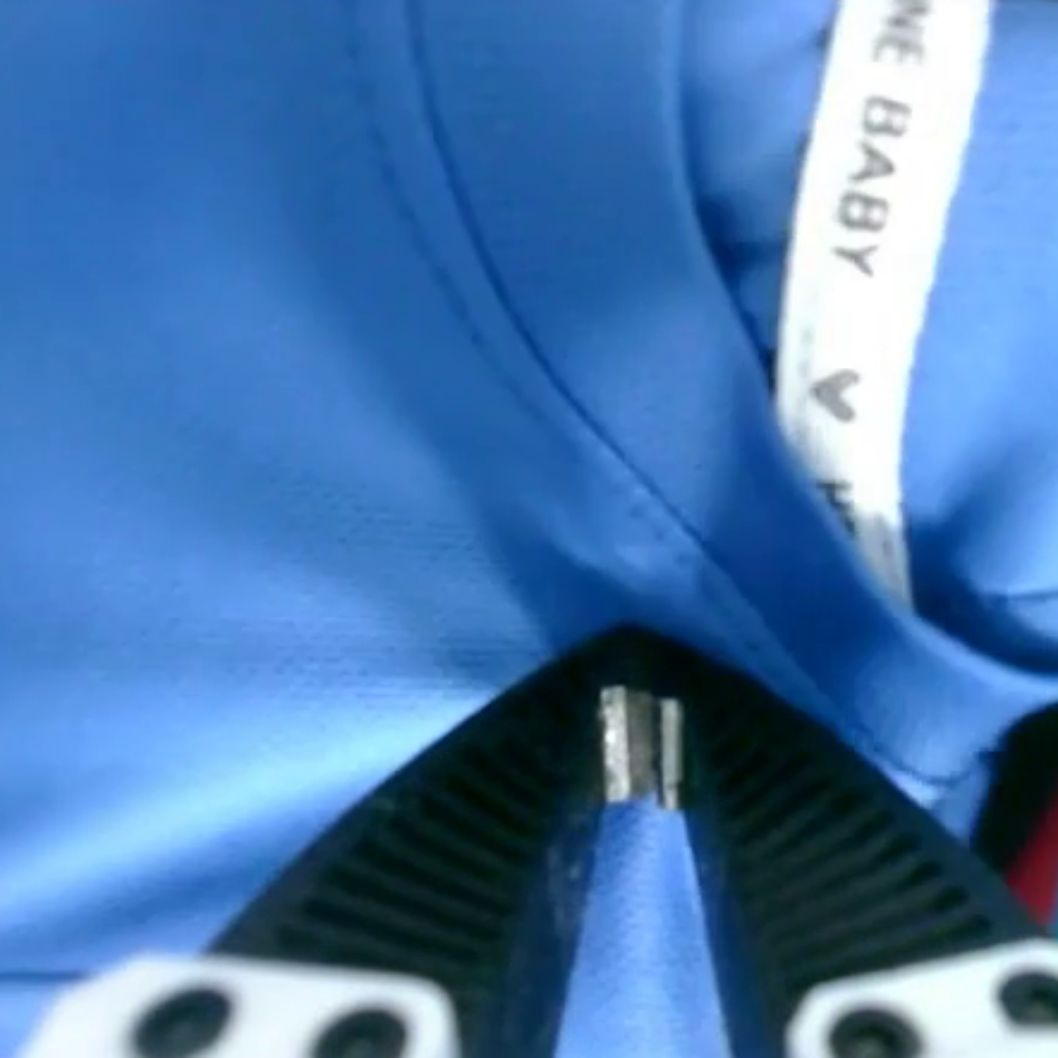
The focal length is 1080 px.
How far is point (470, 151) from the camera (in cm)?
11.2
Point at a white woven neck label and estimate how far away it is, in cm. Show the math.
Position in the image: (882, 242)
Endpoints: (785, 267), (929, 288)
Span in the image = √((929 - 785)² + (288 - 267)²) = 146 px
Real span ≈ 1.5 cm
Depth = focal length · real span / span in the image = 1080 · 1.5 / 146 = 11.1 cm
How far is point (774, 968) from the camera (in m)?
0.081
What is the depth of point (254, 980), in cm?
7.4
